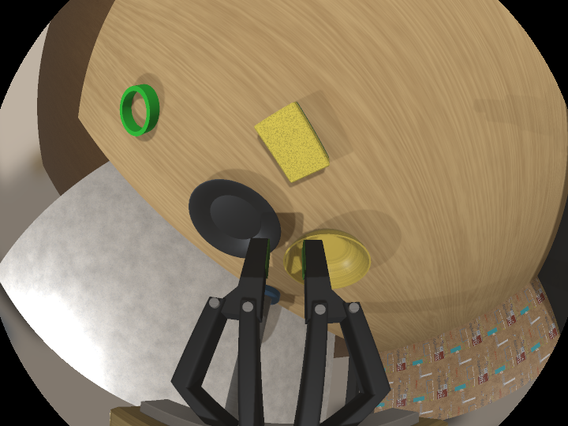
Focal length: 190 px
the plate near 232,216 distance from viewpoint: 34.0 cm.
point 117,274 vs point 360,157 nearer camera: Point 360,157.
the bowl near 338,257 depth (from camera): 35.3 cm.
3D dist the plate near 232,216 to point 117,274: 54.8 cm.
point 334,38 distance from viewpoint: 14.9 cm.
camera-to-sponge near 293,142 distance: 21.4 cm.
